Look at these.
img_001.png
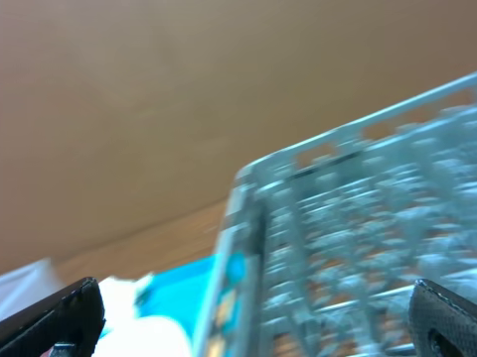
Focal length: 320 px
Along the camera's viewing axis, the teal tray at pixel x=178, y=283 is 47.1 centimeters out.
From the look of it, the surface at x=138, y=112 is 61.3 centimeters from the camera.
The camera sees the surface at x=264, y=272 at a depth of 35.2 centimeters.
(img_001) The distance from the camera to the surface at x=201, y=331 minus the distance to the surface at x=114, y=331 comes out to -18.8 centimeters.
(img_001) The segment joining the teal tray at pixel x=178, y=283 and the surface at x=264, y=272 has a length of 17.2 centimeters.
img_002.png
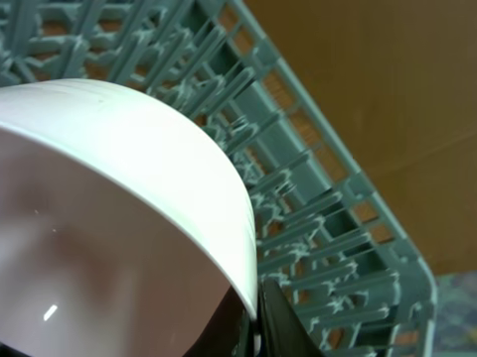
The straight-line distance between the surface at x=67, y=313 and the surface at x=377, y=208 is 31.7 centimeters.
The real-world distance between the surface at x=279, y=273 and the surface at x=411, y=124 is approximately 30.1 centimeters.
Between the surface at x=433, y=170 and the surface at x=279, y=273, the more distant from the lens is the surface at x=433, y=170.
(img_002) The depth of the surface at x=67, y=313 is 14.5 centimeters.
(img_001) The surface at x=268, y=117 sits 59.0 centimeters from the camera.
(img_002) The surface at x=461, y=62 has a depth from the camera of 39.5 centimeters.
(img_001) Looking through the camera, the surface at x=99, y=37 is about 56.3 centimeters away.
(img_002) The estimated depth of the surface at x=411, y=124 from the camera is 45.4 centimeters.
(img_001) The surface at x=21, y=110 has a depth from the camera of 64.0 centimeters.
